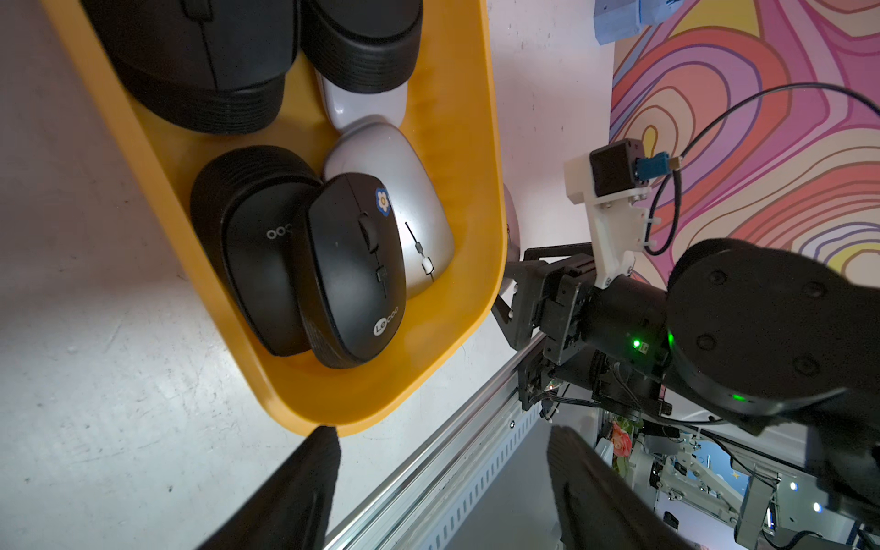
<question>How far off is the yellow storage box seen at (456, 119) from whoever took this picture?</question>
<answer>Approx. 20 centimetres.</answer>
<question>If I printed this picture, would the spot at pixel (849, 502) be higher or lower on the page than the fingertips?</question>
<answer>In the picture, the spot at pixel (849, 502) appears lower than the fingertips.</answer>
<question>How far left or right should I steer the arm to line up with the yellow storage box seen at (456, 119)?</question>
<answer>Right 1 centimetre.</answer>
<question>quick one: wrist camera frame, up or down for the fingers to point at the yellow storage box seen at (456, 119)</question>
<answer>Up.</answer>
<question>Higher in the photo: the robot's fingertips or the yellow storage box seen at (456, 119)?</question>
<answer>In the photo, the yellow storage box seen at (456, 119) appears higher than the robot's fingertips.</answer>
